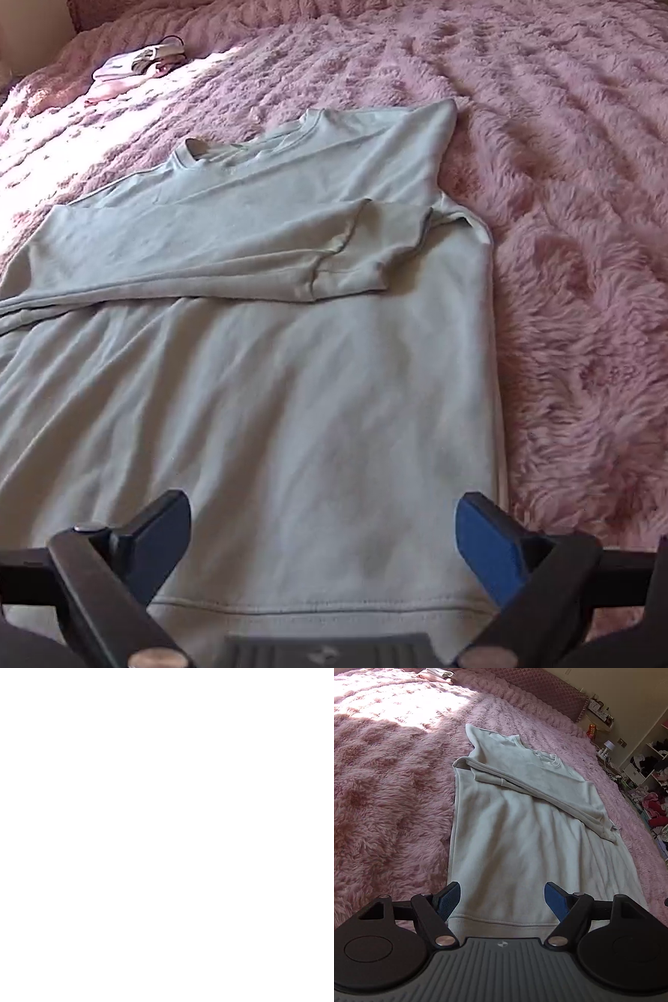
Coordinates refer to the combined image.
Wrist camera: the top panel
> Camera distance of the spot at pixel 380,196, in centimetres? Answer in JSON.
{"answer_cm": 46}
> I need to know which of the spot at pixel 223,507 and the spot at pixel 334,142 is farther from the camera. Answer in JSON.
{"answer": "spot at pixel 334,142"}
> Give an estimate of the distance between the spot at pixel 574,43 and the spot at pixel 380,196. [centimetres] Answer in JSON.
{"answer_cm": 57}
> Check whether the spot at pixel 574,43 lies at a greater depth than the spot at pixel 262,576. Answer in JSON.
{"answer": true}
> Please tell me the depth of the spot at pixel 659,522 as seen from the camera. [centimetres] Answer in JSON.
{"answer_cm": 19}
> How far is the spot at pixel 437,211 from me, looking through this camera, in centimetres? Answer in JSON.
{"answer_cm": 40}
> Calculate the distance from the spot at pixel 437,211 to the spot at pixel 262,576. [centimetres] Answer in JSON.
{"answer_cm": 28}
